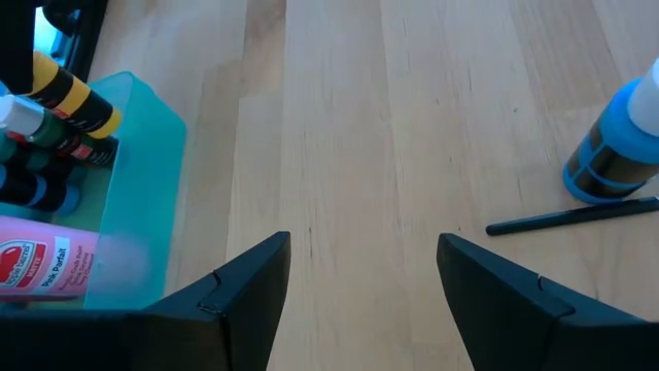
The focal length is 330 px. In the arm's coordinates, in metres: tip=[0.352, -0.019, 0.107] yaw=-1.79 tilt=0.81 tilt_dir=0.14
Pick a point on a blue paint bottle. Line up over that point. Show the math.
Blue paint bottle: at (612, 165)
Going straight down, the gripper lands at: (412, 284)
Offset right in the picture ≈ 0.097 m
Offset up in the picture ≈ 0.041 m
Picture right, in the arm's axes = (cos(yaw), sin(yaw)) = (cos(-1.79), sin(-1.79)) = (-0.217, -0.976)
Picture up, in the arm's axes = (-sin(yaw), cos(yaw)) = (0.976, -0.217)
Move = offset right × picture right + offset up × picture up = 0.097 × (-0.217, -0.976) + 0.041 × (0.976, -0.217) = (0.019, -0.104) m
Target = tip + move = (0.352, -0.019) + (0.019, -0.104) = (0.371, -0.123) m
Length of the move = √(0.019² + (-0.104)²) = 0.106 m
Lined up before the move (within 0.02 m)? 0.106 ≥ 0.02, so no
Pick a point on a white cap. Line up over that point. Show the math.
White cap: at (22, 114)
Going straight down, the gripper lands at: (412, 284)
Offset right in the picture ≈ -0.298 m
Offset up in the picture ≈ 0.139 m
Picture right, in the arm's axes = (cos(yaw), sin(yaw)) = (cos(-1.79), sin(-1.79)) = (-0.217, -0.976)
Picture up, in the arm's axes = (-sin(yaw), cos(yaw)) = (0.976, -0.217)
Move = offset right × picture right + offset up × picture up = -0.298 × (-0.217, -0.976) + 0.139 × (0.976, -0.217) = (0.200, 0.261) m
Target = tip + move = (0.352, -0.019) + (0.200, 0.261) = (0.552, 0.242) m
Length of the move = √(0.200² + 0.261²) = 0.329 m
Lined up before the move (within 0.02 m)? 0.329 ≥ 0.02, so no
